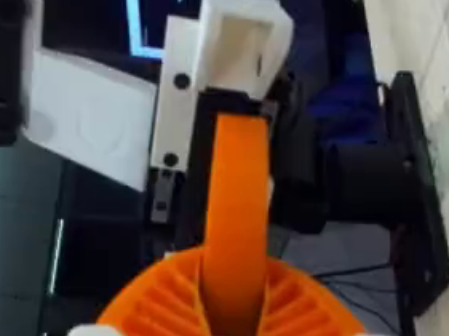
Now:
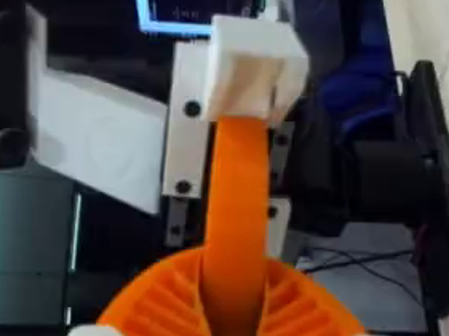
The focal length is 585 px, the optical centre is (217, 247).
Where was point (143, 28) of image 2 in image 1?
[134, 53]
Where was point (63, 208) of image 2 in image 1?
[43, 235]
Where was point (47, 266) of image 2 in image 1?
[25, 289]
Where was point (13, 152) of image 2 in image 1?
[4, 130]
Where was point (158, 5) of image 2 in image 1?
[150, 30]
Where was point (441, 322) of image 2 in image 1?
[417, 320]
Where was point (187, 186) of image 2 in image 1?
[174, 159]
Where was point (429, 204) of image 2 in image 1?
[406, 203]
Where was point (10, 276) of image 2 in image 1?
out of view
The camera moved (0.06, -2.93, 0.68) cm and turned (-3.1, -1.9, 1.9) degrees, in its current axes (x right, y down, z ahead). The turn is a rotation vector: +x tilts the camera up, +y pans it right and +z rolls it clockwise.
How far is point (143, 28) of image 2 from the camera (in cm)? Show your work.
In image 1: (134, 53)
Lens distortion: small
Without the rotation = (134, 53) rotated by (3.1, 1.9, -1.9) degrees = (145, 21)
Parallax in y = 21 - 28 = -7 px, too small to triangulate
Depth by eye ≈ 216.9 cm
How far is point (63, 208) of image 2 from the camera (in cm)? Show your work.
In image 1: (43, 235)
Lens distortion: small
Without the rotation = (43, 235) rotated by (3.1, 1.9, -1.9) degrees = (63, 209)
Parallax in y = 209 - 208 = 1 px, too small to triangulate
Depth by eye ≈ 397.2 cm
